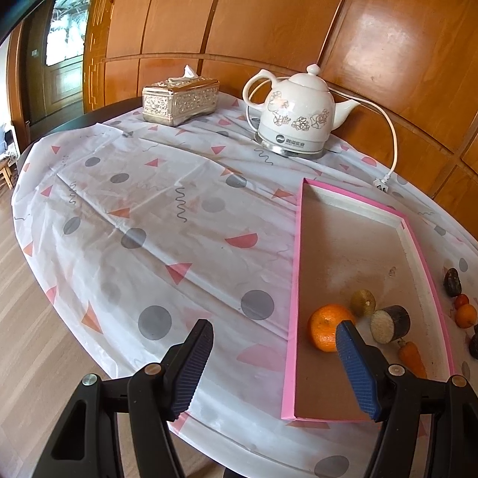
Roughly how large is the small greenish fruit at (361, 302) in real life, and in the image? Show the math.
Physical size ≈ 2.7 cm
Edges: (360, 289), (364, 317)
Size in pixels = √((364 - 360)² + (317 - 289)²) = 28 px
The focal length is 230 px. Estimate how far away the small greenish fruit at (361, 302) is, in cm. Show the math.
Distance from the camera = focal length · physical size / size in pixels = 230 · 2.7 / 28 = 22.2 cm
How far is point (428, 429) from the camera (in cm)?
15.4
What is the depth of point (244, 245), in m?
0.248
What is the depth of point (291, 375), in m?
0.152
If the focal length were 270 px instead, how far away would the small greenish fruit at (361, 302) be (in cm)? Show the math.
Distance from the camera = focal length · physical size / size in pixels = 270 · 2.7 / 28 = 26.0 cm
